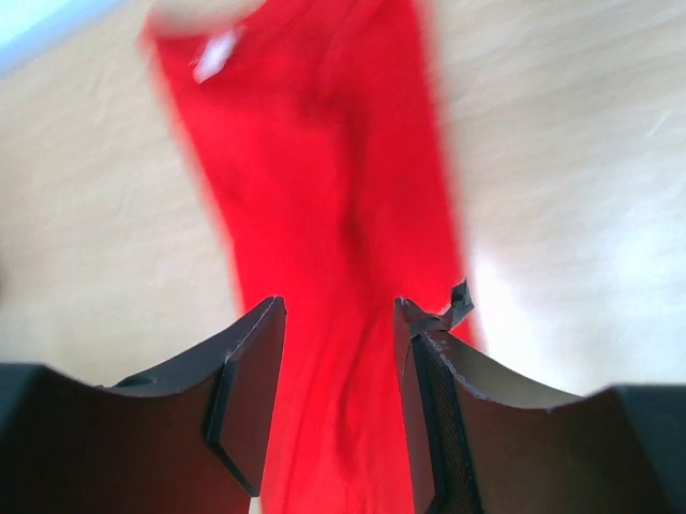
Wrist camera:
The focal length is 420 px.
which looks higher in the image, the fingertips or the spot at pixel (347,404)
The fingertips.
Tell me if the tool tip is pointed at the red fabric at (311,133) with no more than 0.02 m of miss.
No.
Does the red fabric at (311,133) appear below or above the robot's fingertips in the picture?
Above.
